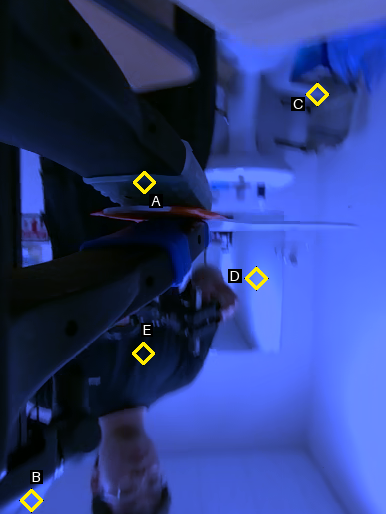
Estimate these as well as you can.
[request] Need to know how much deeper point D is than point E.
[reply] Roughly 168 centimetres
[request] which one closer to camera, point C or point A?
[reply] Point A
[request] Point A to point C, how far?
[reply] Roughly 226 centimetres
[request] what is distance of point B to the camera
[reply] Roughly 65 centimetres
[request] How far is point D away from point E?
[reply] Roughly 177 centimetres
